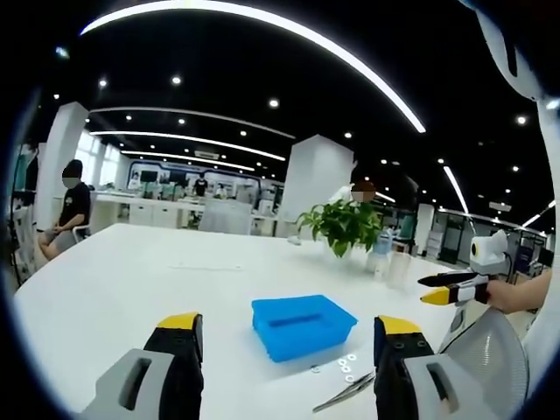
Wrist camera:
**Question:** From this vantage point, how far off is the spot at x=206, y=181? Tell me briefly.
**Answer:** About 4610 mm from the camera.

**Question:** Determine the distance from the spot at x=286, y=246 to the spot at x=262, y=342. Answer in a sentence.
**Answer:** I get 806 mm.

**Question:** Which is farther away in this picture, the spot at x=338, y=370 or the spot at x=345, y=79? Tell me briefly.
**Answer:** Probably the spot at x=345, y=79.

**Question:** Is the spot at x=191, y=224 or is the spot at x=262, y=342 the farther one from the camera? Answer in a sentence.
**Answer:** The spot at x=191, y=224 is more distant.

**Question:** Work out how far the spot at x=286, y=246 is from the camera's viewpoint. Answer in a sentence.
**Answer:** It's 1072 mm away.

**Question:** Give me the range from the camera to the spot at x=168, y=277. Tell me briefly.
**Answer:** About 405 mm.

